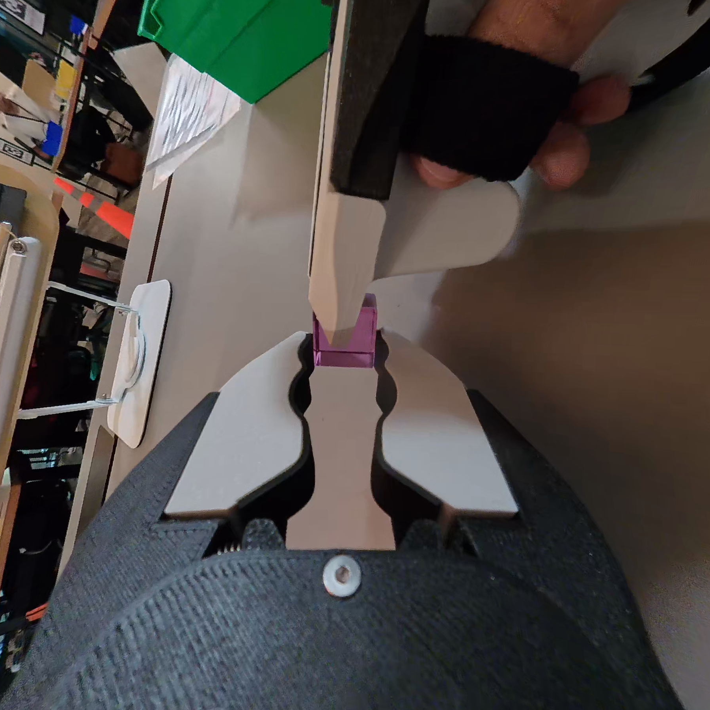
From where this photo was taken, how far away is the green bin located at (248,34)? 10.1 inches.
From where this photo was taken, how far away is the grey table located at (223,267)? 12.9 inches.
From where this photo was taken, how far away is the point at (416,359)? 4.3 inches.
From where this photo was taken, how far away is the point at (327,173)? 3.1 inches.
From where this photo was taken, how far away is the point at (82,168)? 135.5 inches.
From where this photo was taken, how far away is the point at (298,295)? 9.5 inches.
